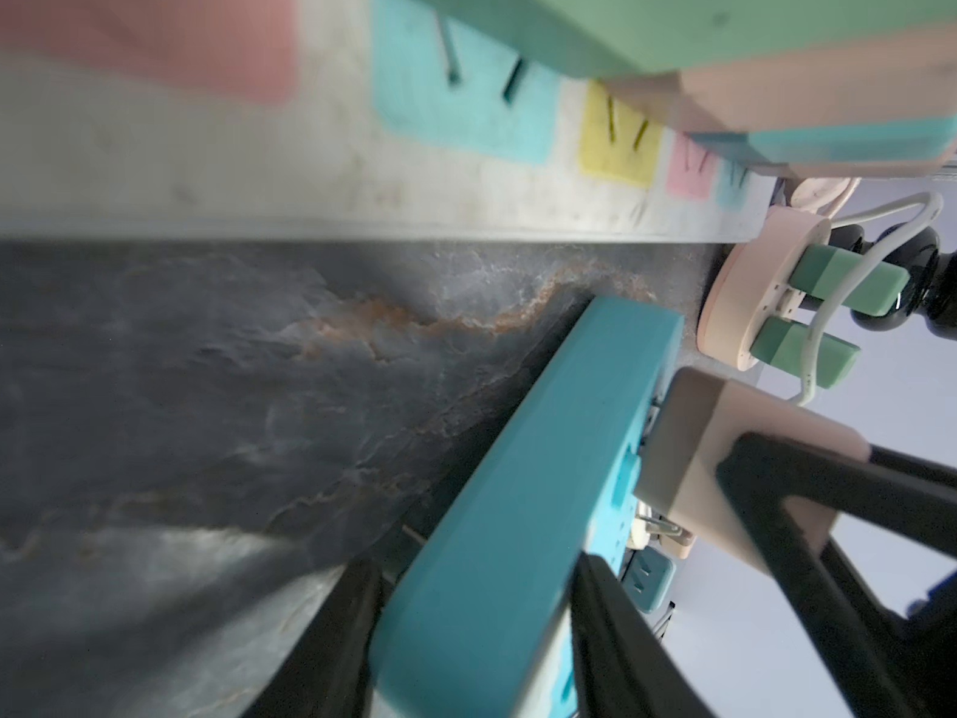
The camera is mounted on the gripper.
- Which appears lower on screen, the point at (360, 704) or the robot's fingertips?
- the point at (360, 704)
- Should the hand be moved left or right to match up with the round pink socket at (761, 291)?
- right
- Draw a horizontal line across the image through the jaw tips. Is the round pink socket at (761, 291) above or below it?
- above
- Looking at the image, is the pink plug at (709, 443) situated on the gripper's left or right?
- right
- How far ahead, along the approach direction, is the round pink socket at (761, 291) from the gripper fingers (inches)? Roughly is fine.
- 6 in
